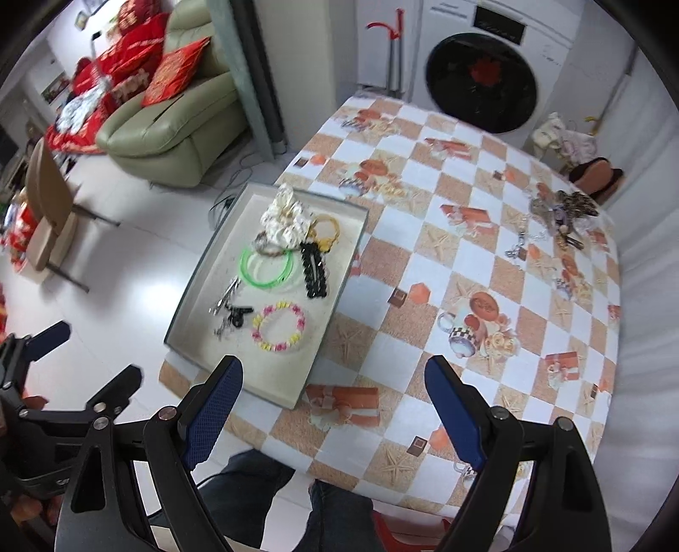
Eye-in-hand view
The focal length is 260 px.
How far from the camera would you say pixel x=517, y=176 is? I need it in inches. 16 inches
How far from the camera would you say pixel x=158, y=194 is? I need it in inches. 46 inches
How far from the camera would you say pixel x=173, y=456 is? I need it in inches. 2 inches
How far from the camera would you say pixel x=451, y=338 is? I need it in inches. 13 inches
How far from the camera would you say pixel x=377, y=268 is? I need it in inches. 14 inches
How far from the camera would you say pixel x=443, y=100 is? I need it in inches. 32 inches
